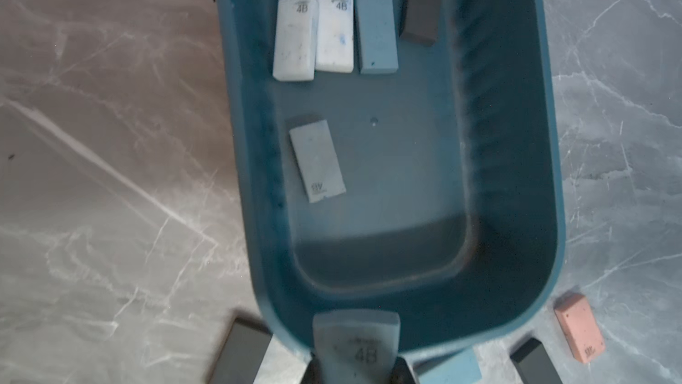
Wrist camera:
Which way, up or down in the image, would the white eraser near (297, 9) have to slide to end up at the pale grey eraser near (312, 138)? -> Down.
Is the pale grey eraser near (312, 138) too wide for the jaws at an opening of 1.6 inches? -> No.
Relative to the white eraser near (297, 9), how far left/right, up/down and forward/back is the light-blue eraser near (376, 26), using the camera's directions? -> Right: 1.9 inches; down: 0.1 inches; forward: 0.6 inches.
